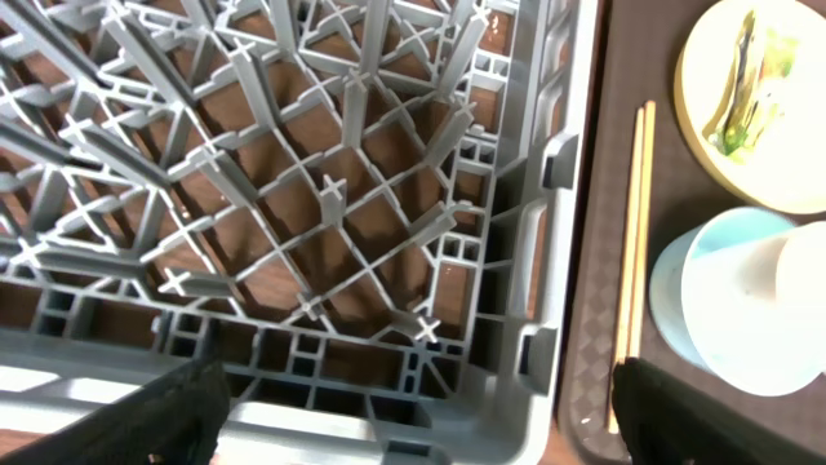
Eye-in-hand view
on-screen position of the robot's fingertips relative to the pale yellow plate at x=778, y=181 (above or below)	Below.
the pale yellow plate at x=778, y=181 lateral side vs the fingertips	Right.
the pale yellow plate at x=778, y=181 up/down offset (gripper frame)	0.04m down.
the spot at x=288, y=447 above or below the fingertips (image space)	Below.
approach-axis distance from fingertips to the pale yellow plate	0.25m.
